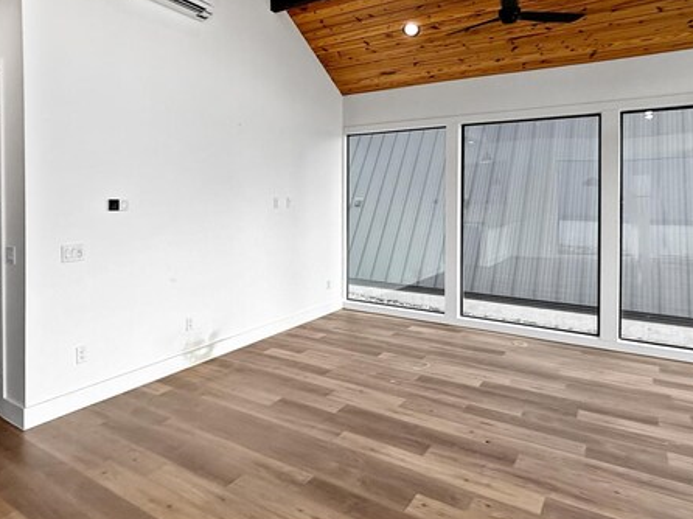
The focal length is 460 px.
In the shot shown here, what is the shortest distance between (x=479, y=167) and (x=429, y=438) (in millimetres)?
3836

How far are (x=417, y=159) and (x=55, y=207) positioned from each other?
4545 millimetres

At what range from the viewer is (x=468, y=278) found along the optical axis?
236 inches

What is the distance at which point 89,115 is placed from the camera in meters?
3.25

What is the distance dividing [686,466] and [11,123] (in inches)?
188

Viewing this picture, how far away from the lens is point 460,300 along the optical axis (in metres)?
5.98

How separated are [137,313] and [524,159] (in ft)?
15.2

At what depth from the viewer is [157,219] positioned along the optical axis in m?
3.83

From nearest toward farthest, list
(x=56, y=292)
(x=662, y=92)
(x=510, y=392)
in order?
(x=56, y=292) → (x=510, y=392) → (x=662, y=92)

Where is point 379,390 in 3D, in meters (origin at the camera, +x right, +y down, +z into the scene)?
(0.27, 1.09, 3.82)

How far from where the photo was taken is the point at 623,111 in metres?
4.93

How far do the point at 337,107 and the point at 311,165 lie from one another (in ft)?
3.72

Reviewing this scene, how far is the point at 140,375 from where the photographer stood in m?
3.74

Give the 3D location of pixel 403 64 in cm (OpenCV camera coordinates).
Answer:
(68, -240, 572)

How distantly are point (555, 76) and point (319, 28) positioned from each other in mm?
2751

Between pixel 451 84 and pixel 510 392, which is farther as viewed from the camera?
pixel 451 84

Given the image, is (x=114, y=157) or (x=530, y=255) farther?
(x=530, y=255)

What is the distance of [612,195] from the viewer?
5.01 metres

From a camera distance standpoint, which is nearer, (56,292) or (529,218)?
(56,292)

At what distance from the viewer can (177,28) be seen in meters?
3.94

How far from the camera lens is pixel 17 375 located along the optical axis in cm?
299

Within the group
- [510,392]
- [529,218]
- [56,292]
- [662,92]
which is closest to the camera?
[56,292]

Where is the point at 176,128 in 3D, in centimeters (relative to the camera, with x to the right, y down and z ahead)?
(-152, -117, 397)
